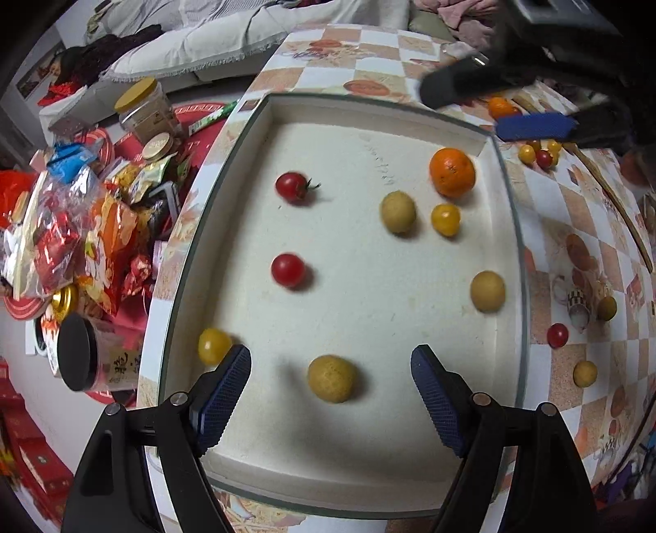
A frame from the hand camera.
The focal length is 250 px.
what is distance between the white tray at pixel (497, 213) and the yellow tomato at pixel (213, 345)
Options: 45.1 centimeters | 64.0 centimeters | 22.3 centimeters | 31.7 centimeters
22.3 centimeters
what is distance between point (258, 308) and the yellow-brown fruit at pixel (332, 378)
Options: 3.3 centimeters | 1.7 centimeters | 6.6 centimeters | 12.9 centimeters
6.6 centimeters
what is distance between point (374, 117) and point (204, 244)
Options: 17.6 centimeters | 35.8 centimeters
17.6 centimeters
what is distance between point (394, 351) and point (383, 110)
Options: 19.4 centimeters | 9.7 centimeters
19.4 centimeters
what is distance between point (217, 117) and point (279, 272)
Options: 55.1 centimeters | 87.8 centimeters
55.1 centimeters
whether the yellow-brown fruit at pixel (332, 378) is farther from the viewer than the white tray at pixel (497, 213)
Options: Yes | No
No
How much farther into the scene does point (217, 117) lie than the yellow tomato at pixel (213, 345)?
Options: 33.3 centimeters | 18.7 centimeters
33.3 centimeters
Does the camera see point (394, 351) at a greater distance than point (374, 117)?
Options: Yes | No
No
